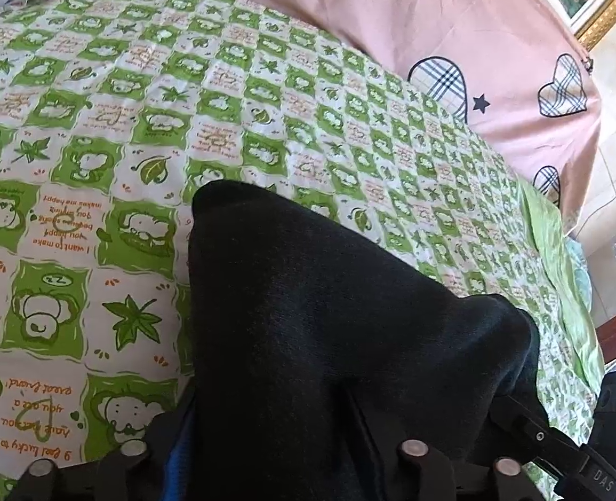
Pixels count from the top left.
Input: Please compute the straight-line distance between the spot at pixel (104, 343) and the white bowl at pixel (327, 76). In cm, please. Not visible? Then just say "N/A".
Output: N/A
